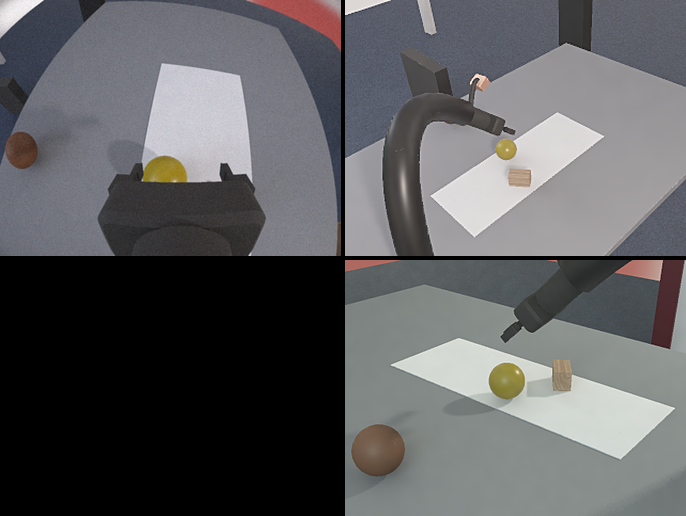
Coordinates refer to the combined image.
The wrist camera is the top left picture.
(1) Depth of the spot at pixel (80, 99) from the viewer?
Solution: 0.351m or so.
(2) what's the real distance the ball located at (164, 170) to the spot at pixel (152, 14)
Solution: I get 0.578m.
(3) distance camera the spot at pixel (249, 32)
Solution: Roughly 0.538m from the viewpoint.
